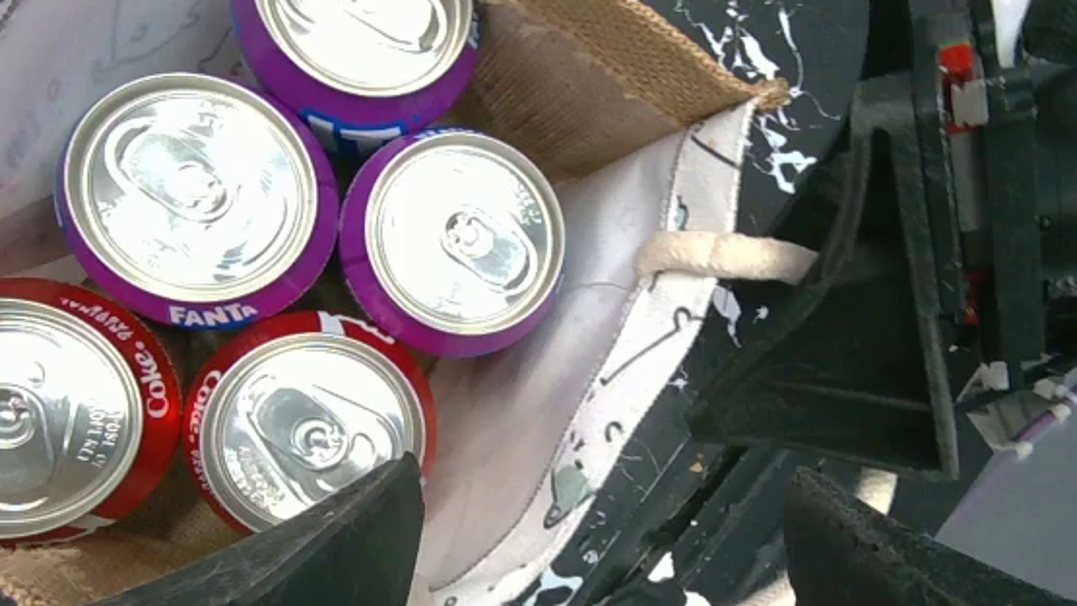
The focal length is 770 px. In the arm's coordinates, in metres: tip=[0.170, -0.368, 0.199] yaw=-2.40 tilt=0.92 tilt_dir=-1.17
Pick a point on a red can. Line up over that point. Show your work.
Red can: at (88, 383)
Going straight down, the gripper lands at: (485, 439)
Gap right in the picture ~ -0.098 m
Gap up in the picture ~ 0.018 m
Picture right, in the arm's axes = (cos(yaw), sin(yaw)) = (cos(-2.40), sin(-2.40)) = (-0.737, -0.675)
Picture up, in the arm's axes = (-sin(yaw), cos(yaw)) = (0.675, -0.737)
Move = gap right * picture right + gap up * picture up = -0.098 * (-0.737, -0.675) + 0.018 * (0.675, -0.737) = (0.084, 0.053) m
Goal = tip + move = (0.170, -0.368) + (0.084, 0.053) = (0.254, -0.315) m
Distance to move = sqrt(0.084**2 + 0.053**2) = 0.099 m
Lined up before the move (within 0.02 m)? 0.099 >= 0.02, so no
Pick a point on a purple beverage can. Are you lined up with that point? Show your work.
Purple beverage can: at (451, 218)
Going straight down, the gripper lands at: (485, 439)
Gap right in the picture ~ -0.015 m
Gap up in the picture ~ 0.062 m
Picture right, in the arm's axes = (cos(yaw), sin(yaw)) = (cos(-2.40), sin(-2.40)) = (-0.737, -0.675)
Picture up, in the arm's axes = (-sin(yaw), cos(yaw)) = (0.675, -0.737)
Move = gap right * picture right + gap up * picture up = -0.015 * (-0.737, -0.675) + 0.062 * (0.675, -0.737) = (0.053, -0.036) m
Goal = tip + move = (0.170, -0.368) + (0.053, -0.036) = (0.223, -0.404) m
Distance to move = sqrt(0.053**2 + (-0.036)**2) = 0.064 m
Lined up (within 0.02 m)? 0.064 >= 0.02, so no
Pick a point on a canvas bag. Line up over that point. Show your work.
Canvas bag: at (588, 82)
Going straight down, the gripper lands at: (485, 439)
Gap right in the picture ~ 0.022 m
Gap up in the picture ~ 0.101 m
Picture right, in the arm's axes = (cos(yaw), sin(yaw)) = (cos(-2.40), sin(-2.40)) = (-0.737, -0.675)
Picture up, in the arm's axes = (-sin(yaw), cos(yaw)) = (0.675, -0.737)
Move = gap right * picture right + gap up * picture up = 0.022 * (-0.737, -0.675) + 0.101 * (0.675, -0.737) = (0.052, -0.089) m
Goal = tip + move = (0.170, -0.368) + (0.052, -0.089) = (0.222, -0.457) m
Distance to move = sqrt(0.052**2 + (-0.089)**2) = 0.103 m
Lined up before the move (within 0.02 m)? 0.103 >= 0.02, so no
